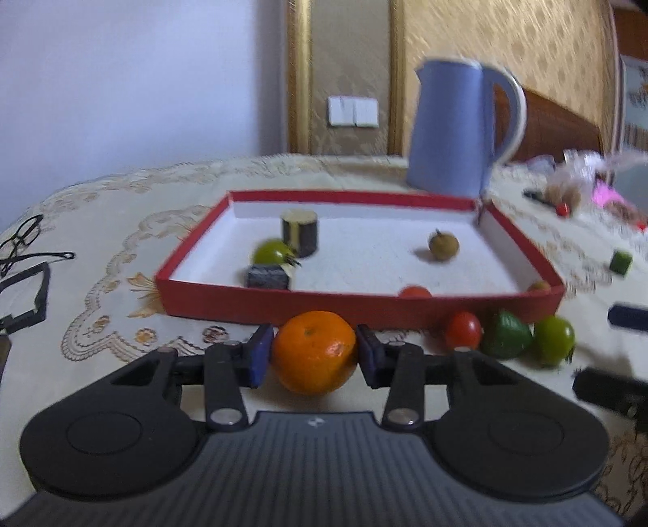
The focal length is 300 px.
1. For the blue electric kettle and the orange at column 314, row 348, which is farther from the camera?
the blue electric kettle
2. How much jaw opening does the orange at column 314, row 348 require, in mm?
approx. 38 mm
3. Depth comparison between the red tray and the green tomato at column 554, row 337: which is farther?
the red tray
